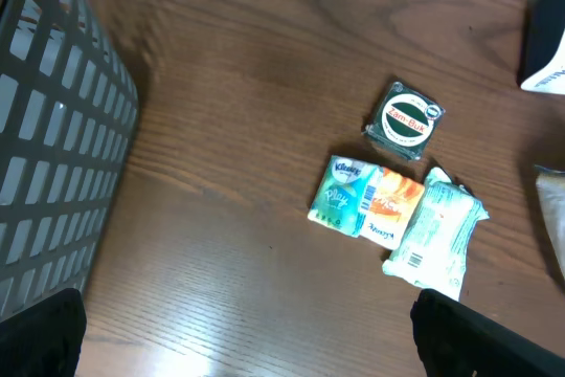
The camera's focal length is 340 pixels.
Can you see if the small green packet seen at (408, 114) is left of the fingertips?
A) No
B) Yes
A) No
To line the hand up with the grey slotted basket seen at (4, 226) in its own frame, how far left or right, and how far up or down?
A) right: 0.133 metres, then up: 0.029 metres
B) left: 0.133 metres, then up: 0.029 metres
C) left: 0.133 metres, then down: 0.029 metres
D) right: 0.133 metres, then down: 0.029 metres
C) left: 0.133 metres, then down: 0.029 metres
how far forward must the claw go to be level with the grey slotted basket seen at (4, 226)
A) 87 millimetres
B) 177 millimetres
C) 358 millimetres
A) 87 millimetres
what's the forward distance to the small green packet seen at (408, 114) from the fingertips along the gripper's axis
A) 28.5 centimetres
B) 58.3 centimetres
A) 28.5 centimetres
